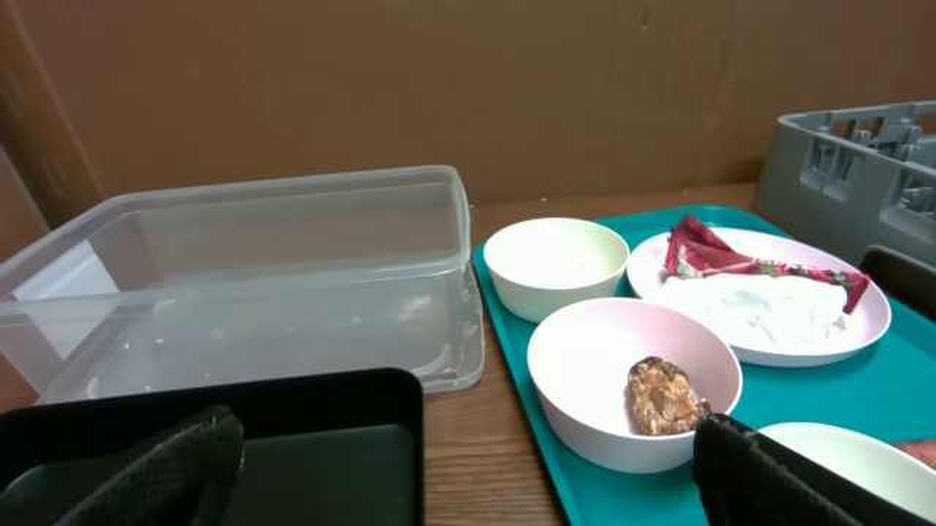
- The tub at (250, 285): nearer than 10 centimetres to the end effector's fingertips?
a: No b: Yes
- a
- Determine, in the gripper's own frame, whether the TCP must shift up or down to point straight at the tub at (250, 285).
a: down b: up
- a
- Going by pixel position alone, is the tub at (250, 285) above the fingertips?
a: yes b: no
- a
